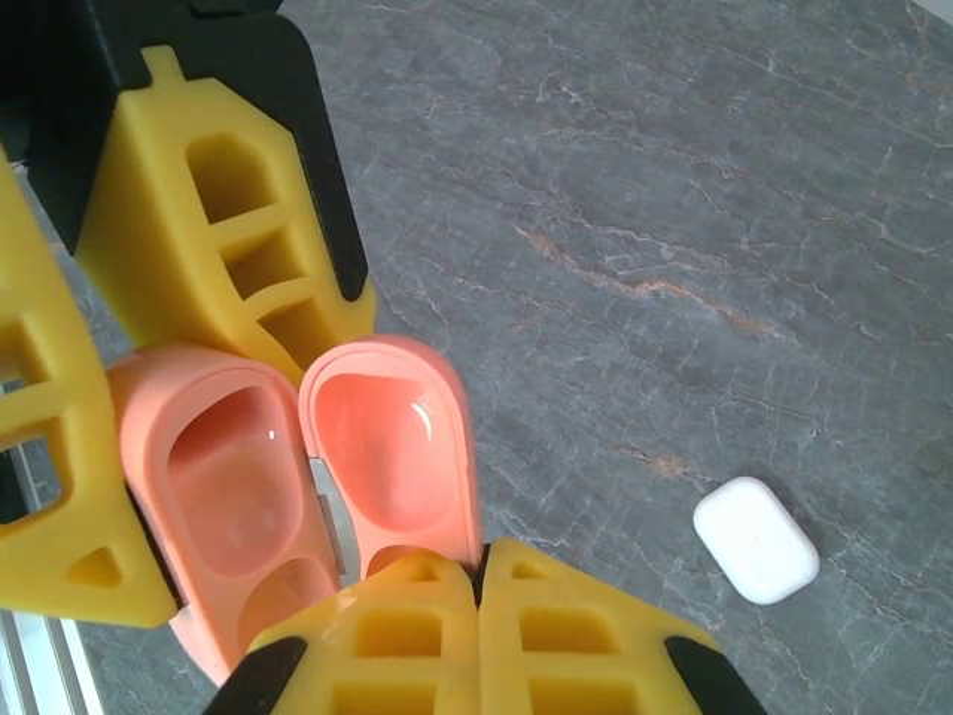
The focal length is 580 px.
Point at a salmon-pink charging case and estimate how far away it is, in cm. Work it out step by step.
Position in the image: (216, 443)
Edge pixels: (149, 527), (467, 427)
Size in the image = √((467 - 149)² + (527 - 427)²) = 333 px
Actual size ≈ 4.1 cm
Depth = focal length × actual size / size in the image = 580 × 4.1 / 333 = 7.1 cm
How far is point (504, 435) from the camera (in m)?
0.358
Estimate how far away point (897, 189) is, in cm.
36.0
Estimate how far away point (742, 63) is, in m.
0.413
